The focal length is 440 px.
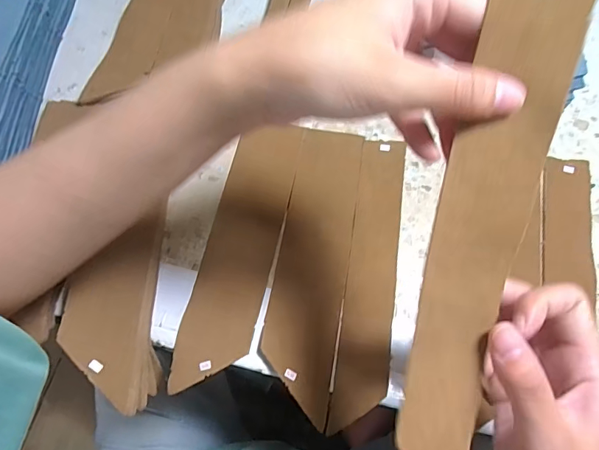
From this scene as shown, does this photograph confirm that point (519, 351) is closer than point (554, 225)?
Yes

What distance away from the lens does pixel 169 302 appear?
34.0 cm

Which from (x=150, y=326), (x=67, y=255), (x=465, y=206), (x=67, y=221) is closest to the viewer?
(x=465, y=206)

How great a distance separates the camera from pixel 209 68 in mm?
176

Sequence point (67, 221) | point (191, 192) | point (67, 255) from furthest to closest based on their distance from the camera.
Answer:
point (191, 192)
point (67, 255)
point (67, 221)

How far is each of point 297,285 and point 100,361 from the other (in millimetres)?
150

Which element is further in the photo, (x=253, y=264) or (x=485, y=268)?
(x=253, y=264)

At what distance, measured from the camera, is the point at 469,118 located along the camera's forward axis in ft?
0.591

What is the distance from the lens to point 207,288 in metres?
0.341

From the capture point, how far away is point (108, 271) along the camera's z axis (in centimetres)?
32.3

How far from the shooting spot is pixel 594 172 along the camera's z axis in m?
0.391

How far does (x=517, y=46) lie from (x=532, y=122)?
31mm

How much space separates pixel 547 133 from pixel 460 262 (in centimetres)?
6.4

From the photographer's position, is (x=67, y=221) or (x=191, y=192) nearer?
(x=67, y=221)

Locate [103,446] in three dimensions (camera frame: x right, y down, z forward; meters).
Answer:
(-0.216, 0.244, 0.488)

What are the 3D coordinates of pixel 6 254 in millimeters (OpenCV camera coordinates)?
(-146, 14, 220)

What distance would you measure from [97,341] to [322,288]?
16.6 cm

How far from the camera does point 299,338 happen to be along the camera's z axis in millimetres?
328

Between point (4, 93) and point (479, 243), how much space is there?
1.184 feet

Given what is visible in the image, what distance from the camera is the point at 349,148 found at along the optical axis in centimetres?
39.0

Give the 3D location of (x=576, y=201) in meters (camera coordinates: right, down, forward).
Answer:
(0.234, -0.020, 0.378)

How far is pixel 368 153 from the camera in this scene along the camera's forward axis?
1.269 feet

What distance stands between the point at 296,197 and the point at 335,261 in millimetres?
64
